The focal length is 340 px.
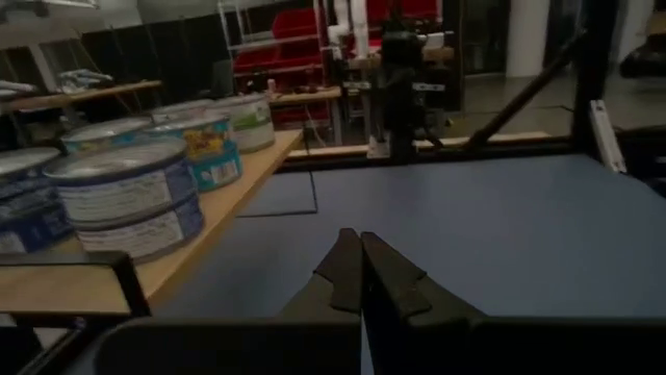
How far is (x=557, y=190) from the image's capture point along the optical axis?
0.56 meters

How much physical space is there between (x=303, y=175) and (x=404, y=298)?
0.72m

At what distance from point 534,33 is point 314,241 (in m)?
5.29

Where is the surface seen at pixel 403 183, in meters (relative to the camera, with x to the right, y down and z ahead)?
(0.132, -0.013, 0.659)

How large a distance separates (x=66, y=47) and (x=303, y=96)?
136.29 inches

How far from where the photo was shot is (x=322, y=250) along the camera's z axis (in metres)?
0.47

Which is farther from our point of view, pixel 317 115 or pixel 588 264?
pixel 317 115

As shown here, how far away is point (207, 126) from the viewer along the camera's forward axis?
1.027 ft

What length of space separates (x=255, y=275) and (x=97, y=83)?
13.666ft

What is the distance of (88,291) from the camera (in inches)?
7.73

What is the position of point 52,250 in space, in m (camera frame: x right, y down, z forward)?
(-0.212, 0.045, 0.250)

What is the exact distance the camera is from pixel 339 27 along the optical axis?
2668 millimetres

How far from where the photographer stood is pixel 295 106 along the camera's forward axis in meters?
3.52

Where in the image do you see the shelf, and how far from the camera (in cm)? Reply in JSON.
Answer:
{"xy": [239, 178], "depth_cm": 35.4}

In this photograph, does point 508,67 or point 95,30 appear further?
point 508,67

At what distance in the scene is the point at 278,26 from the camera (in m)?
3.74

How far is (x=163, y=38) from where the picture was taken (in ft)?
13.48
